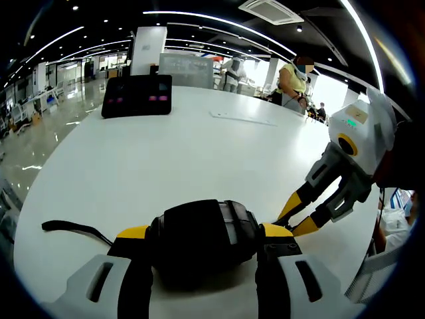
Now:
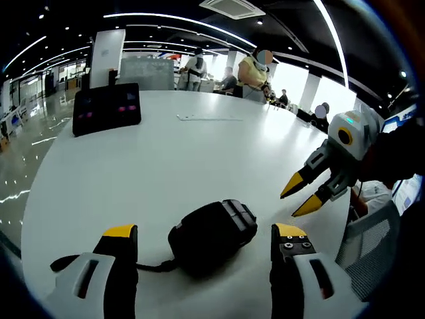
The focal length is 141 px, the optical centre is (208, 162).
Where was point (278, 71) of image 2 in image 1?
[318, 83]
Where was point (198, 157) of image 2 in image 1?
[221, 155]
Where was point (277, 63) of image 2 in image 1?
[318, 75]
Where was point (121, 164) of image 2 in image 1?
[140, 149]
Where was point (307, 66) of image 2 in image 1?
[346, 81]
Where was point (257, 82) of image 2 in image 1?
[296, 91]
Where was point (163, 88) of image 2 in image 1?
[201, 86]
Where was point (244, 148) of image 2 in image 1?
[272, 154]
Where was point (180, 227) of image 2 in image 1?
[163, 219]
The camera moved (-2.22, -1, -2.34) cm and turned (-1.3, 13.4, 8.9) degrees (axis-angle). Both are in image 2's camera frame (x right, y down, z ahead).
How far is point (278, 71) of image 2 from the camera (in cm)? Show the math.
Same point in image 1: (318, 83)
Lens distortion: too large to triangulate
Estimated depth ≈ 467.9 cm
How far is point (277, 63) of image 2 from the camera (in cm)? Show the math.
Same point in image 1: (318, 75)
Lens distortion: too large to triangulate
Estimated depth ≈ 454.5 cm
